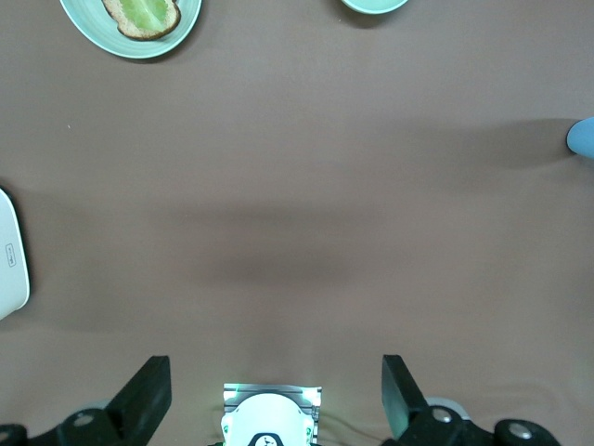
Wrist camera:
depth from camera for pixel [122, 78]
Roughly is fine. -> Roughly 544 mm
When you look at this photo, can you tell me which of the two, pixel [210, 378] or pixel [113, 69], is positioned farther away from the camera that took it? -> Pixel [210, 378]
Distance of pixel [100, 390] from the lens? Roughly is fine. -> Roughly 707 mm
Where along the depth axis is pixel [25, 91], counting from the camera? Roughly is fine. -> Roughly 545 mm
What's the depth to pixel [377, 404]? Roughly is fine. -> Roughly 738 mm
does pixel [373, 257] exceed 290 mm in distance from the camera -> Yes
